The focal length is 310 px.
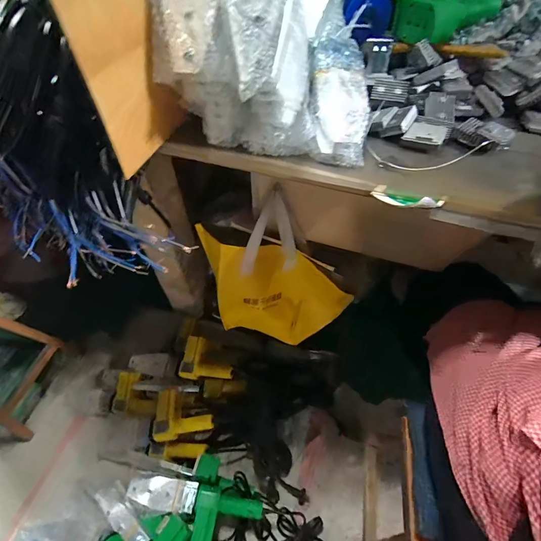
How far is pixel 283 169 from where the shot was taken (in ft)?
1.208

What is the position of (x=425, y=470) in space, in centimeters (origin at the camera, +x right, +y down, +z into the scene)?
(21.9, 28.4, 44.5)

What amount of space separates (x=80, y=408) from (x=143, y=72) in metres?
0.937

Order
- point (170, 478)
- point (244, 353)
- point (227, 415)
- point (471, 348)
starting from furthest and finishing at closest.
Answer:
point (244, 353) → point (227, 415) → point (170, 478) → point (471, 348)

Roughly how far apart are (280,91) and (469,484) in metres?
0.441

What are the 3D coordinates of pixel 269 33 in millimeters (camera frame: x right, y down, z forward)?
(-1, -205, 271)

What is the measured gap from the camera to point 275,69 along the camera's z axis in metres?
0.284

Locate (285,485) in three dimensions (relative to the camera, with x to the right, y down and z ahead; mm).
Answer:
(38, 554, 810)

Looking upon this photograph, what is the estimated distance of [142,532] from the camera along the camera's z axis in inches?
25.38

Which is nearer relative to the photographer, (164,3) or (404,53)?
(164,3)

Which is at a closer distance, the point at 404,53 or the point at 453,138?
the point at 453,138

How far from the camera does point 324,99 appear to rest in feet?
1.150

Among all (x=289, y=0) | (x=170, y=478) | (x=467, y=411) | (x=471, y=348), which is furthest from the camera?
(x=170, y=478)

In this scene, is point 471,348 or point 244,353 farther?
point 244,353

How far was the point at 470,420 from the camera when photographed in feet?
1.173

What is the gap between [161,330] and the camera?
43.95 inches

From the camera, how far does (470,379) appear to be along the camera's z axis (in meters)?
0.393

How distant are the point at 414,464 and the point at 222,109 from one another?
540 mm

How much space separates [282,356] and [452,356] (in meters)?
0.625

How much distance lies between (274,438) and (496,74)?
0.900 m

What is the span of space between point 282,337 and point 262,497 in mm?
416

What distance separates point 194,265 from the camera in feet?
3.081

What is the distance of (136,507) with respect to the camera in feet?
2.256
